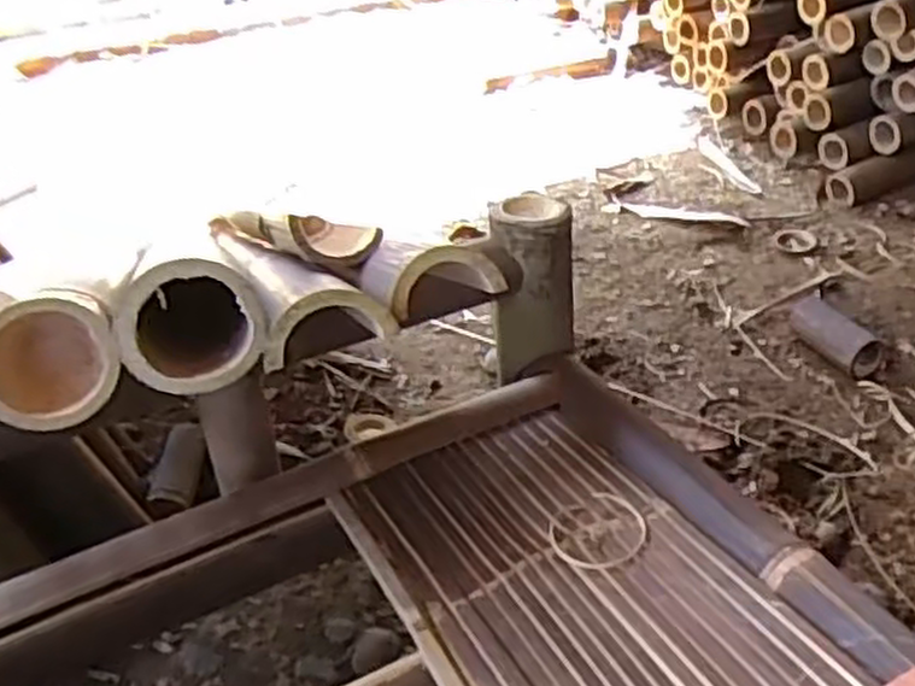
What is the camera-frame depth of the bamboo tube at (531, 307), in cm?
91.3
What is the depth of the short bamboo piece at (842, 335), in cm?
148.4
